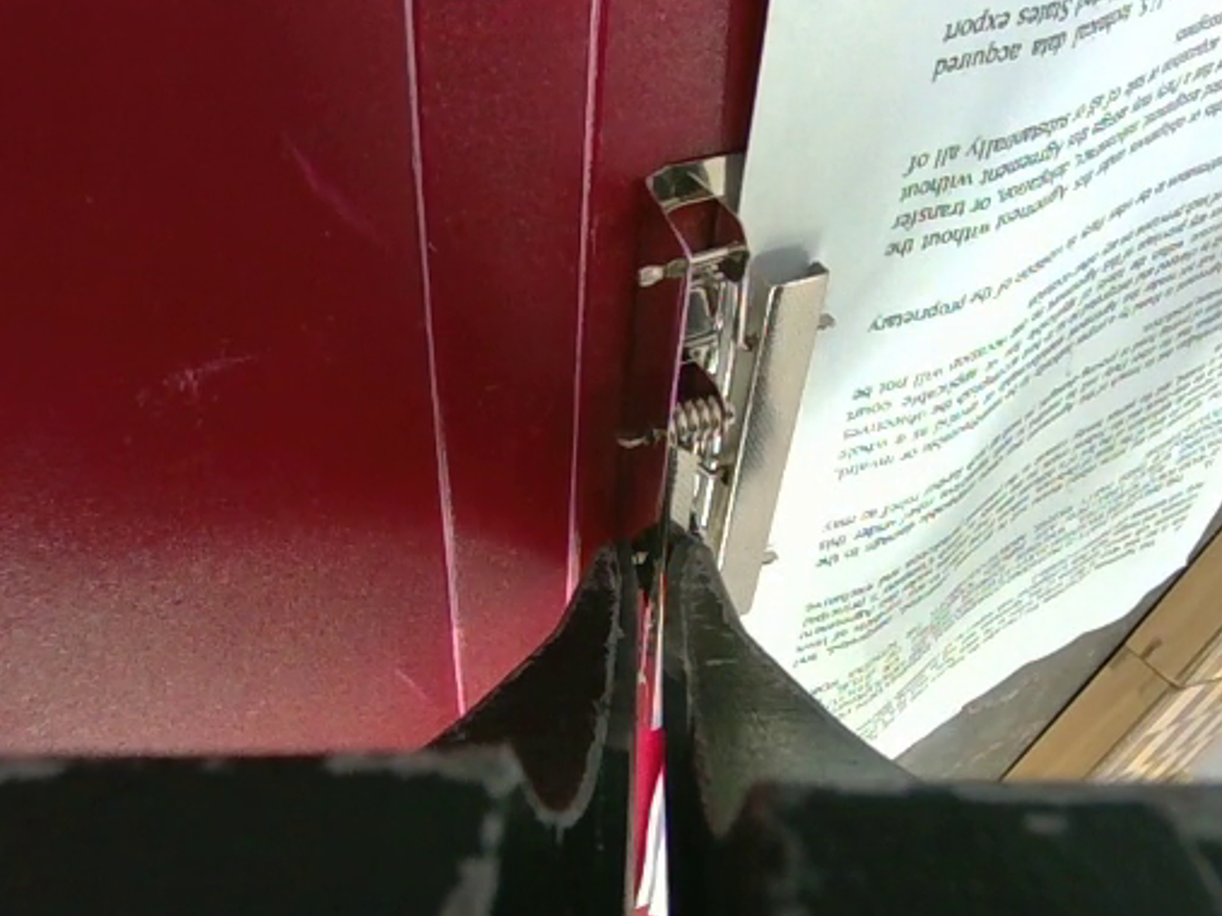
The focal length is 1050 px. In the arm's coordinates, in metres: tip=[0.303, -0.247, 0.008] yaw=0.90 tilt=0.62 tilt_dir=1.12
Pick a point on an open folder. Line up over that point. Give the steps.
Open folder: at (59, 338)
Going straight down, the gripper lands at: (638, 550)
Gap right in the image: about -0.055 m
Gap up in the image: about 0.065 m
Image right, in the arm's axes = (cos(yaw), sin(yaw)) = (cos(0.90), sin(0.90)) = (0.622, 0.783)
Image up, in the arm's axes = (-sin(yaw), cos(yaw)) = (-0.783, 0.622)
Move = gap right * image right + gap up * image up = -0.055 * (0.622, 0.783) + 0.065 * (-0.783, 0.622) = (-0.085, -0.003) m
New position = tip + move = (0.303, -0.247) + (-0.085, -0.003) = (0.218, -0.250) m
Distance to move = sqrt((-0.085)^2 + (-0.003)^2) = 0.085 m
Lined up before moving (within 0.02 m)? 0.085 >= 0.02, so no
